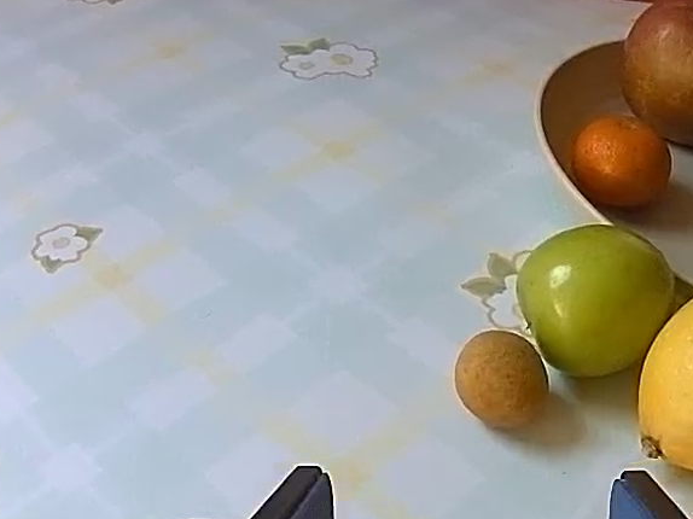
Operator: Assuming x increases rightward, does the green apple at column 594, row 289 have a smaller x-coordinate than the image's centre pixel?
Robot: No.
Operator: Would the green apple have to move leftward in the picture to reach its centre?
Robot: Yes.
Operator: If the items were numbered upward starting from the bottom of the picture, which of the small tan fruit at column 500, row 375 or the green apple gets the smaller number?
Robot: The small tan fruit.
